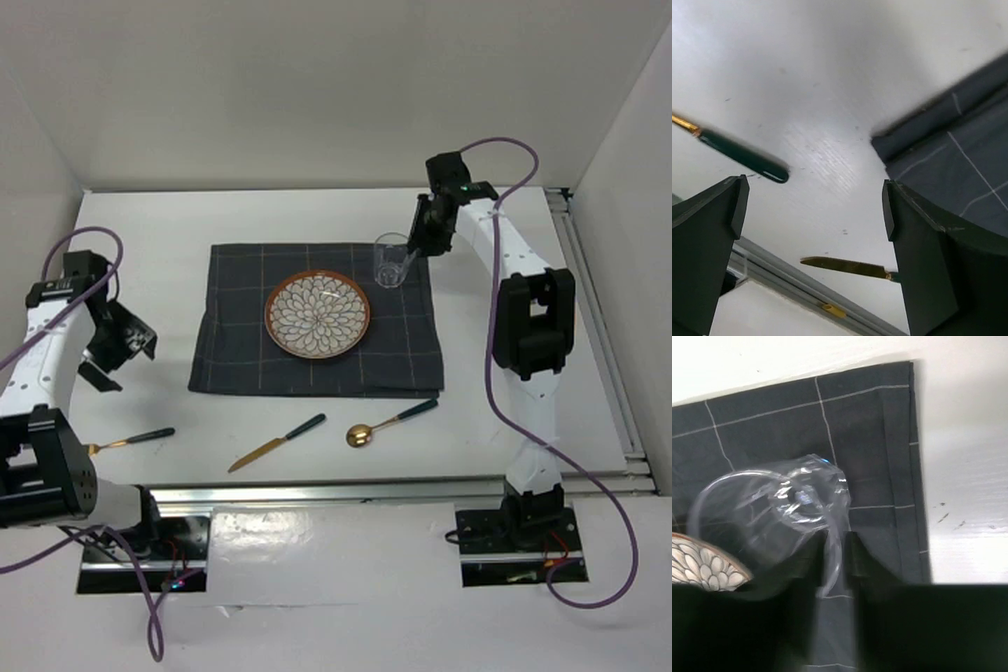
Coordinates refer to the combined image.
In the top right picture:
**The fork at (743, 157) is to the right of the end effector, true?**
no

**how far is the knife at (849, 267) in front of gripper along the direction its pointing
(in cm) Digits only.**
4.4

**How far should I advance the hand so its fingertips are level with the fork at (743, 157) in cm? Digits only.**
7.8

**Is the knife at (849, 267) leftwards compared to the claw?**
no

